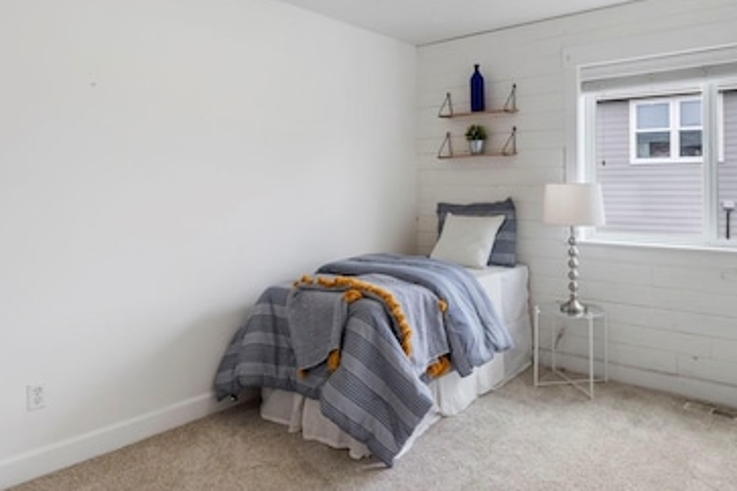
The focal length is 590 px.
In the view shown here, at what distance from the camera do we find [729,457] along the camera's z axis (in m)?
2.85

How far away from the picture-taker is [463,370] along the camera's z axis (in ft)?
10.3

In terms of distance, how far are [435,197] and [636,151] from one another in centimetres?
154

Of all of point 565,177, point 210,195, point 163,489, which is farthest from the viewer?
point 565,177

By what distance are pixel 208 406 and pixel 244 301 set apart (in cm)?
59

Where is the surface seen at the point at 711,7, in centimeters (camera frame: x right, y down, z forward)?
(199, -139, 328)

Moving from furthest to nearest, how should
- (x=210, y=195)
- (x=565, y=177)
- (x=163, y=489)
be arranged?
1. (x=565, y=177)
2. (x=210, y=195)
3. (x=163, y=489)

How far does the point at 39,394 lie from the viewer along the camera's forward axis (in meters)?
2.72

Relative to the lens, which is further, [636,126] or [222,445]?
[636,126]

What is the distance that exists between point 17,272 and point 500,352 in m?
2.50

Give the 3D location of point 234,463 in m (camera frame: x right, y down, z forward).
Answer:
(-0.61, 0.98, 2.85)

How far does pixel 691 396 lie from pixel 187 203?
3.10m

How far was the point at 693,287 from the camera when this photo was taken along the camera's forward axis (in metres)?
3.54

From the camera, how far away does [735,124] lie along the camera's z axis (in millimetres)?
3424

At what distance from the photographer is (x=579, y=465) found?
280 cm

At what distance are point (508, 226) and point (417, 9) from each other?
1.61 meters

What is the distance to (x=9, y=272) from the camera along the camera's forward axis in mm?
2584

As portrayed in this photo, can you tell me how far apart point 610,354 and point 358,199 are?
1.97 m

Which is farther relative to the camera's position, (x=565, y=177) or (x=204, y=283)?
(x=565, y=177)

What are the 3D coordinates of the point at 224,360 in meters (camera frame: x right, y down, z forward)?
(-0.80, 0.62, 3.40)

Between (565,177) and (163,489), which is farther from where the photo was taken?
(565,177)

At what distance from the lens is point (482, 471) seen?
2766 mm

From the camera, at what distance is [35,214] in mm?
2636
